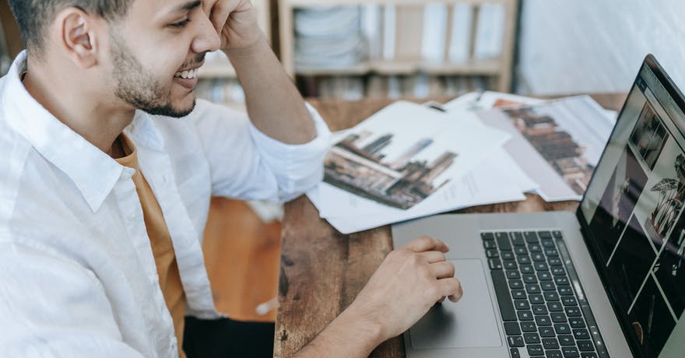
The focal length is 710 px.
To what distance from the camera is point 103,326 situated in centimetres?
78

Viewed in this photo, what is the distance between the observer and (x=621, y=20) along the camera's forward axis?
1.60 metres

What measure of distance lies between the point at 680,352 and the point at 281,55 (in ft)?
7.02

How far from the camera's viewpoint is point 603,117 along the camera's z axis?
138cm

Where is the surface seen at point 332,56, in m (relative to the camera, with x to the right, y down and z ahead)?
(-0.04, -0.44, 2.55)

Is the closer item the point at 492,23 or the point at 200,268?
the point at 200,268

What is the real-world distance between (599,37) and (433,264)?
3.44 feet

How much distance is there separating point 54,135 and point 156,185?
0.26m

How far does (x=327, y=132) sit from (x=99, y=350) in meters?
0.61

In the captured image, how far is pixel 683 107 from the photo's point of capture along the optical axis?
806 millimetres

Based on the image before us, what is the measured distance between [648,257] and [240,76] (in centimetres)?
71

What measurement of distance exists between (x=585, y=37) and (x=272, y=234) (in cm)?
118

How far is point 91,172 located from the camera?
34.7 inches

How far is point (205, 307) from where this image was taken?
127cm

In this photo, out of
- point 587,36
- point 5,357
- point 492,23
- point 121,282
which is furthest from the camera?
point 492,23

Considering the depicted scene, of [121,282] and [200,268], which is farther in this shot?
[200,268]

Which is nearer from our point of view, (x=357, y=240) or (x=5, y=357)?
(x=5, y=357)

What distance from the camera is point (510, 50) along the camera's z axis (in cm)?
253

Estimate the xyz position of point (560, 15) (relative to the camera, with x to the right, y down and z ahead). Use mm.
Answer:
(639, -477, 2091)

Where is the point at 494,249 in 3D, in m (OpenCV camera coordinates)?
(0.22, 0.10, 1.05)

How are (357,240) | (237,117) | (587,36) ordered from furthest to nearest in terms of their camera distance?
(587,36) > (237,117) > (357,240)

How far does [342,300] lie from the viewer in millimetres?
975

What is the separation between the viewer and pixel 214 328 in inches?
51.6
